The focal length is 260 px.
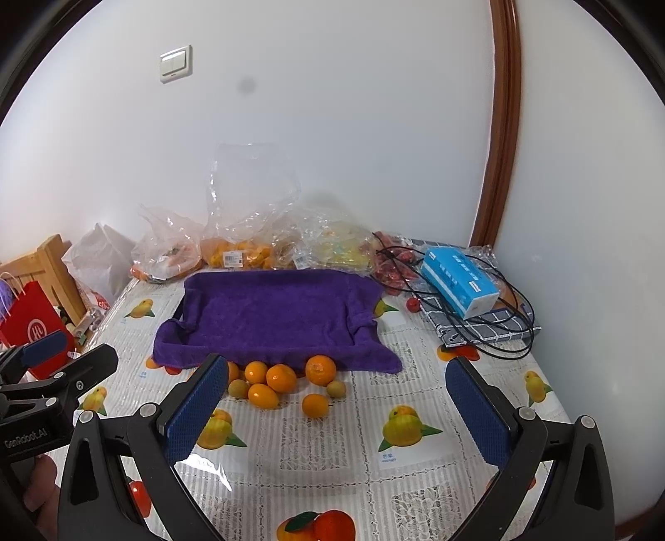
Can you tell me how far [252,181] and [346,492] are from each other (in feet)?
1.663

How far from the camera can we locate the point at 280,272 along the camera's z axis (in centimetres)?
50.0

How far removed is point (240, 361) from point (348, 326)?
0.180m

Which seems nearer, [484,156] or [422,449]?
[422,449]

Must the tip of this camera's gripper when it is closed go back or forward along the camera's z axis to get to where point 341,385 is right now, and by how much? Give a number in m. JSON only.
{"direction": "forward", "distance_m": 0.186}

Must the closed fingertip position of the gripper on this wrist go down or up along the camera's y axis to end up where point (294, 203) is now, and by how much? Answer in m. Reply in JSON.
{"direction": "up", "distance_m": 0.186}

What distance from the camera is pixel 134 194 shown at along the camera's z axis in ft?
1.700

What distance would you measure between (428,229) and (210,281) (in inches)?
21.87

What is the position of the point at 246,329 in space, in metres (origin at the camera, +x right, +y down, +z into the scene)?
(-0.155, 0.078, 0.409)

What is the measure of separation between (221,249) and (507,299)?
2.168ft

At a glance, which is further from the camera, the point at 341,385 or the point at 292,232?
the point at 292,232

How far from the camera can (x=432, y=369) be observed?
1.154 ft

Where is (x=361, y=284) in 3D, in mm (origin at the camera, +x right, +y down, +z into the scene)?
(45, 2, 484)

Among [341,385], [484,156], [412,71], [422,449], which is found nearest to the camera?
[422,449]

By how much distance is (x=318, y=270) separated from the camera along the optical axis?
504 millimetres

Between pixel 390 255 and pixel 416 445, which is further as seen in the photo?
pixel 390 255

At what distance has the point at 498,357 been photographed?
0.356 meters

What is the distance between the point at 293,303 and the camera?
1.546 ft

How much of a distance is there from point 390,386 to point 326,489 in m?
0.169

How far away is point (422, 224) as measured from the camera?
64.6cm

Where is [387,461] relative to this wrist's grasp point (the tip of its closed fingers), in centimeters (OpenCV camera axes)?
(5.6, 16.8, 11.0)

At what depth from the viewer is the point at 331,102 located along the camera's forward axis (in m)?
0.455

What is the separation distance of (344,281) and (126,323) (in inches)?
18.49

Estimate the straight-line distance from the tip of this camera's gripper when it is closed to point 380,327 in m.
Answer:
0.310

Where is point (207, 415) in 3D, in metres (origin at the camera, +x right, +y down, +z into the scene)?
(-0.050, 0.050, 0.080)

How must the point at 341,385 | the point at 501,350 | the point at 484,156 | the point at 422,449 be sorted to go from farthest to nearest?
the point at 484,156, the point at 501,350, the point at 341,385, the point at 422,449

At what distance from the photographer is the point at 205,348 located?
1.076 feet
